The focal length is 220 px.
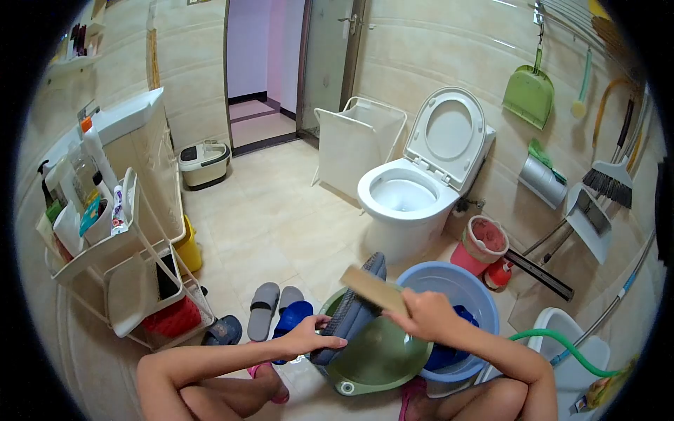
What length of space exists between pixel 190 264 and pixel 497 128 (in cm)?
154.6

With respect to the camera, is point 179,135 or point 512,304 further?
point 179,135

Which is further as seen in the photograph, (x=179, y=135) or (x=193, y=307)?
(x=179, y=135)

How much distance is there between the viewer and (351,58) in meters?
1.128

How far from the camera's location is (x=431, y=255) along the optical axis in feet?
3.767

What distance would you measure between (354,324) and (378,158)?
0.934m

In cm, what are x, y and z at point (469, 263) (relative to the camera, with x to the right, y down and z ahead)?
(72.1, 29.4, 105.9)

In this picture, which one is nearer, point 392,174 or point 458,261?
point 392,174

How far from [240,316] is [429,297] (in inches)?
29.36

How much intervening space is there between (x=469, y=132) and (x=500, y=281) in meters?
0.817

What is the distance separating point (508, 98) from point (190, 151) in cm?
179.6

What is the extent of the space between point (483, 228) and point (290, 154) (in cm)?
144.3

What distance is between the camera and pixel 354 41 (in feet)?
3.394

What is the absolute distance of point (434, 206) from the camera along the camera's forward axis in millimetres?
834

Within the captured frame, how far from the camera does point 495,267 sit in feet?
3.162

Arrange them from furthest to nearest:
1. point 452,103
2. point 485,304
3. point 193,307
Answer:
point 452,103 > point 485,304 > point 193,307

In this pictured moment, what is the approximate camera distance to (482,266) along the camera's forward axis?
100.9 cm

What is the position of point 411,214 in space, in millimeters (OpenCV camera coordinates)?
(259, 8, 791)

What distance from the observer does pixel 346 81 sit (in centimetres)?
123.2

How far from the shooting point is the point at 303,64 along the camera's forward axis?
57.40 inches

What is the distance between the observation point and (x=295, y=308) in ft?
2.391

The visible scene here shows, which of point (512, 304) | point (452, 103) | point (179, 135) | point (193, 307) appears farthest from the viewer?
point (179, 135)

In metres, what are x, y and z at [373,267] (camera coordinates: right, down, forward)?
(0.057, 0.105, 0.398)
